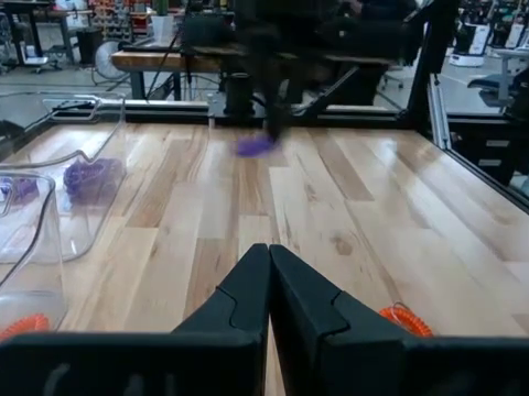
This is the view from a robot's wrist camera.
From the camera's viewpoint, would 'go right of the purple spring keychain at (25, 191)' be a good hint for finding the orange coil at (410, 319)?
Yes
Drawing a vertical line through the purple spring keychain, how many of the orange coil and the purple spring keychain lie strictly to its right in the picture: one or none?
One
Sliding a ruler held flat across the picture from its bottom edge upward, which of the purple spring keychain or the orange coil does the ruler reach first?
The orange coil
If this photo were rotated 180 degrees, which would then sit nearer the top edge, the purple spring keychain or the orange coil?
The orange coil
